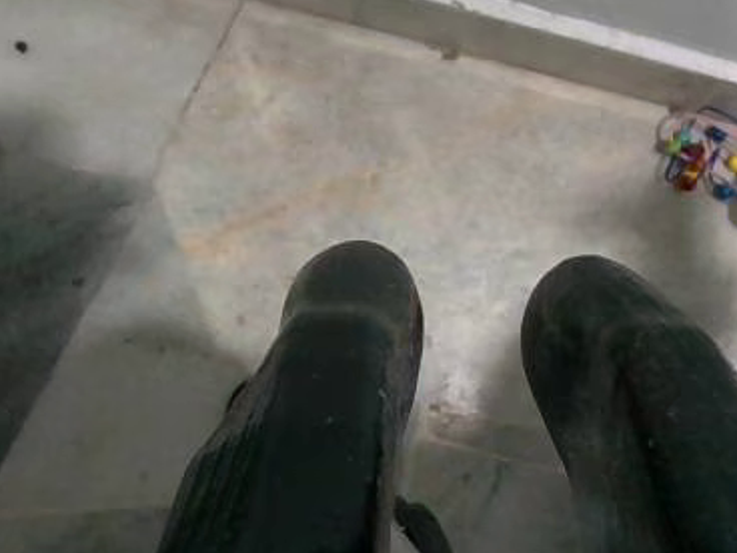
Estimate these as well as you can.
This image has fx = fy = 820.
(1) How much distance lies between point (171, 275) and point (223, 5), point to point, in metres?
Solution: ~0.229 metres
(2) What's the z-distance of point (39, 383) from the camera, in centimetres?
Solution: ~64.9 centimetres
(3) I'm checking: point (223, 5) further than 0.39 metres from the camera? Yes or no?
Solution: Yes
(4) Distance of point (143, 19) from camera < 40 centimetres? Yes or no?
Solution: No
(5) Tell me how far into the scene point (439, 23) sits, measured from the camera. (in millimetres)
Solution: ~622 millimetres
